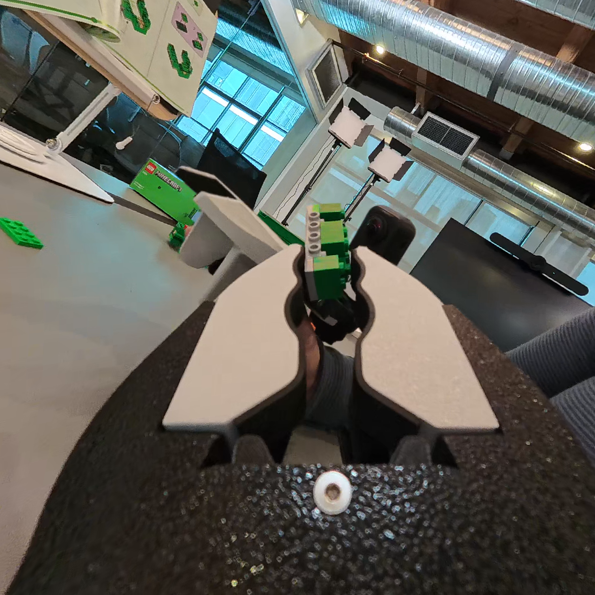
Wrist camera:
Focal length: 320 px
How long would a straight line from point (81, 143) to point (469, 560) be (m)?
approx. 4.02 meters
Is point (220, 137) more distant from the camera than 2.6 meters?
nope
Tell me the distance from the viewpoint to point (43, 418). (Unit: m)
approx. 0.15 meters
